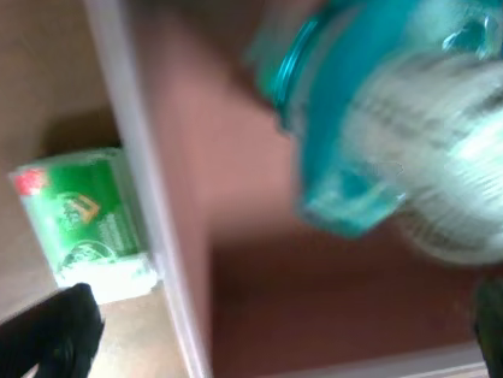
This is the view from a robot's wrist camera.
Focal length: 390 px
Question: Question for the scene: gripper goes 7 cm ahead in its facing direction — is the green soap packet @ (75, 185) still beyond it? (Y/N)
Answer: Y

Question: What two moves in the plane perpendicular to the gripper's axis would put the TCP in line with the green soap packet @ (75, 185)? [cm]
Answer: 11.4 cm left, then 2.9 cm down

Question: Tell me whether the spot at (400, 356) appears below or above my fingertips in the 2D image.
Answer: below

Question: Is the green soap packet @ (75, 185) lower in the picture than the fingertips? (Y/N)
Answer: N

